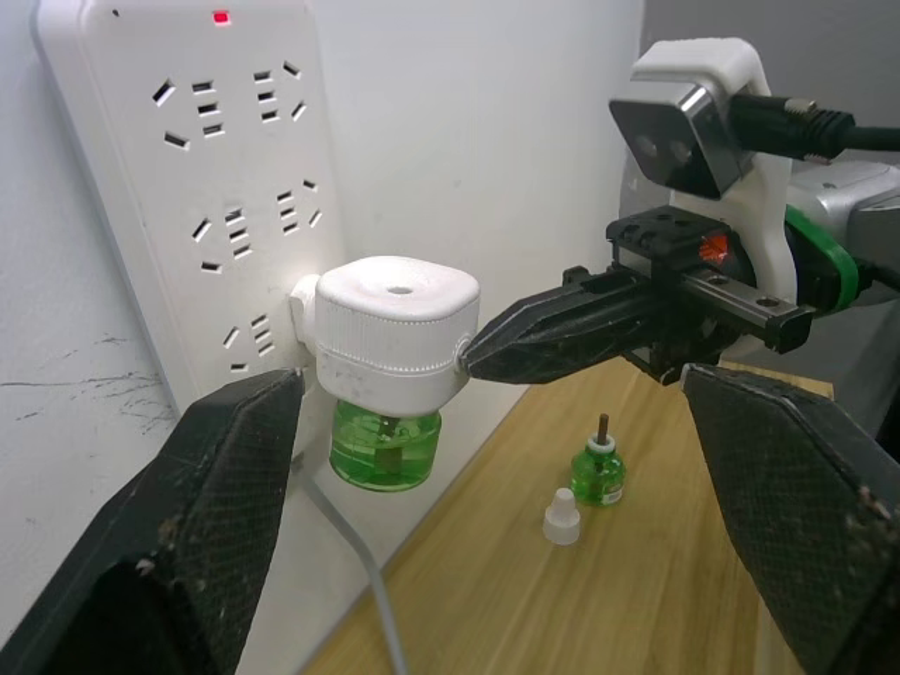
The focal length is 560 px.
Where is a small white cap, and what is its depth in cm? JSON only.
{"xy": [560, 516], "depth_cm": 38.6}
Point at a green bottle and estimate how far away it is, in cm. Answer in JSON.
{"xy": [598, 467], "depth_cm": 42.7}
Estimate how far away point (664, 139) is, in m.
0.169
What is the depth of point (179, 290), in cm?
17.5
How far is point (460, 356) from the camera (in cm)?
17.8
